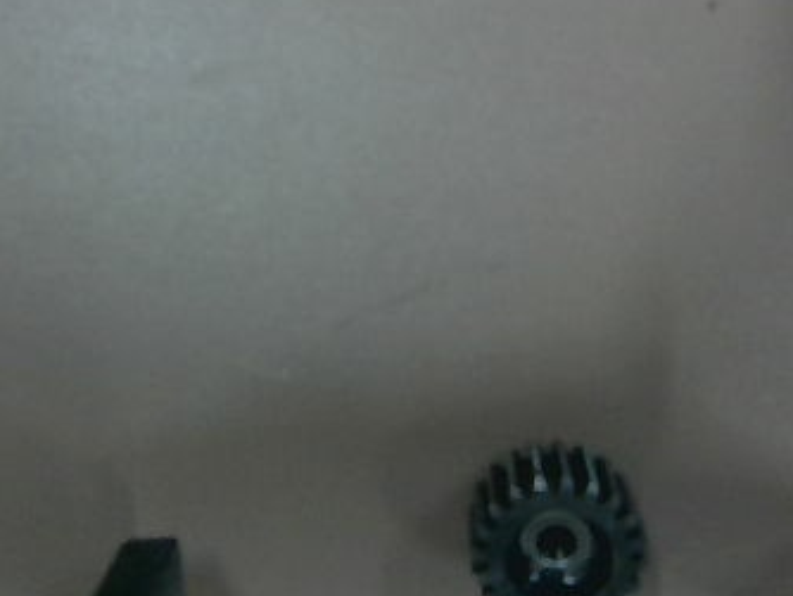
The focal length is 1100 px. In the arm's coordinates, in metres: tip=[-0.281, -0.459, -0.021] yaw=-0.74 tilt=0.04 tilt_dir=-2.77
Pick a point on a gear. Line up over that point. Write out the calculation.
Gear: at (554, 528)
Where the gripper would land: (507, 558)
Error right in the image ≈ 0.005 m
Error up in the image ≈ 0.014 m
Image right, in the arm's axes = (cos(yaw), sin(yaw)) = (cos(-0.74), sin(-0.74)) = (0.738, -0.674)
Image up, in the arm's axes = (-sin(yaw), cos(yaw)) = (0.674, 0.738)
Move = error right × image right + error up × image up = 0.005 × (0.738, -0.674) + 0.014 × (0.674, 0.738) = (0.013, 0.007) m
New position = tip + move = (-0.281, -0.459) + (0.013, 0.007) = (-0.268, -0.452) m
Length of the move = √(0.013² + 0.007²) = 0.015 m
Lined up before the move (within 0.02 m)? 0.015 < 0.02, so yes
